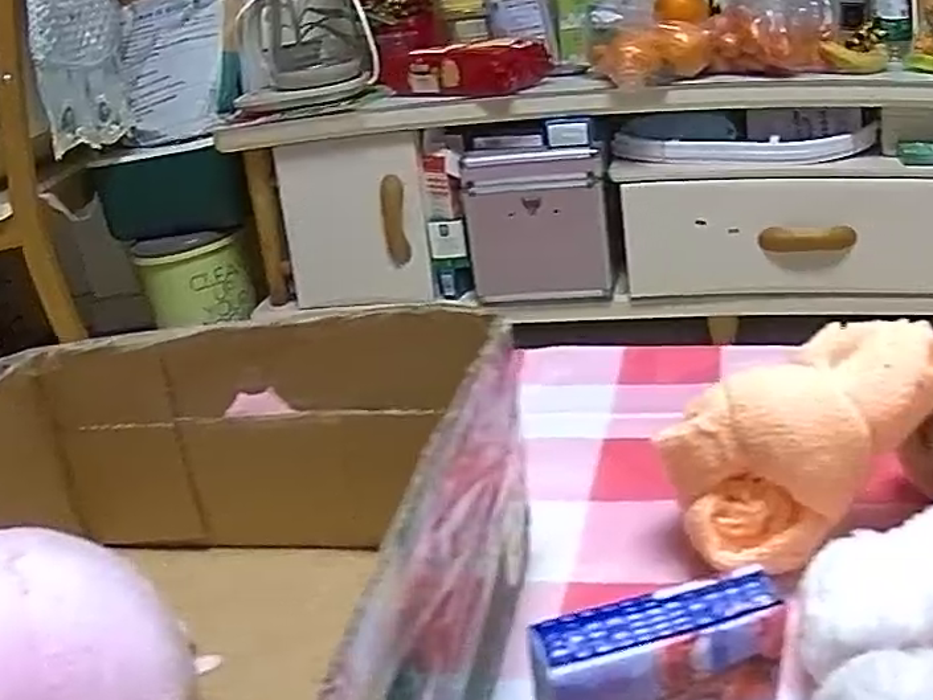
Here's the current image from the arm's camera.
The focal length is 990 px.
(1) To reach the orange towel near (773, 454), which way would the brown cardboard box near (339, 532) need to slide across the image, right or left?
Solution: right
(2) Is the orange towel near (773, 454) narrower than 100 mm or not?
Solution: yes
(3) The round pink plush toy near (16, 658) remains still. In the picture, must the brown cardboard box near (339, 532) travel down or up to get to it?
Solution: down
(4) in the photo, does the round pink plush toy near (16, 658) have to go down or up to get to the orange towel near (773, 454)?
Solution: up
(5) Which side of the round pink plush toy near (16, 658) is the orange towel near (773, 454) on in the image, left or right?
Solution: right
(6) compared to the brown cardboard box near (339, 532), is the round pink plush toy near (16, 658) farther from or closer to the camera?
Solution: closer
